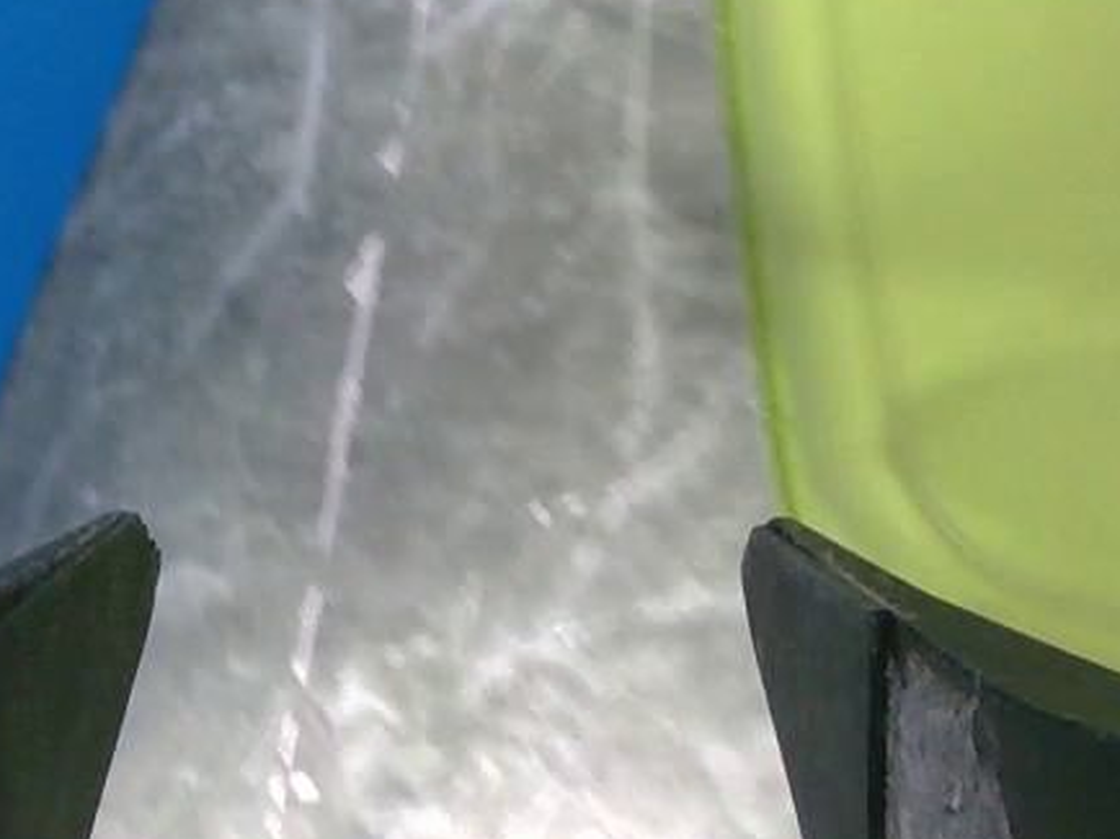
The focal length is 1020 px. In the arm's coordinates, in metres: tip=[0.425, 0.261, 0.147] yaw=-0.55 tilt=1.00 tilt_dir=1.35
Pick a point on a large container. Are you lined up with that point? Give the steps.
Large container: at (1010, 27)
Spot straight below the gripper: (698, 494)
Offset right in the picture ≈ 0.077 m
Offset up in the picture ≈ 0.114 m
Picture right, in the arm's axes = (cos(yaw), sin(yaw)) = (cos(-0.55), sin(-0.55)) = (0.853, -0.523)
Picture up, in the arm's axes = (-sin(yaw), cos(yaw)) = (0.523, 0.853)
Move = offset right × picture right + offset up × picture up = 0.077 × (0.853, -0.523) + 0.114 × (0.523, 0.853) = (0.125, 0.057) m
New position = tip + move = (0.425, 0.261) + (0.125, 0.057) = (0.550, 0.318) m
Distance to move = √(0.125² + 0.057²) = 0.137 m
Lined up (within 0.02 m)? 0.137 ≥ 0.02, so no
